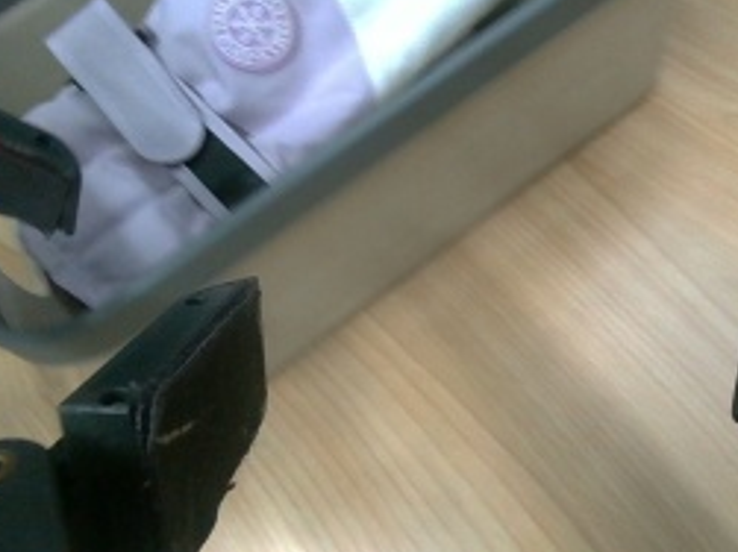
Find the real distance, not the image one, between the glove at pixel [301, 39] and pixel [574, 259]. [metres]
It comes to 0.128 m.

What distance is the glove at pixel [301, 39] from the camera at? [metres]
Roughly 0.233 m from the viewpoint.

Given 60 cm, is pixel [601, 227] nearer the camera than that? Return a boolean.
True

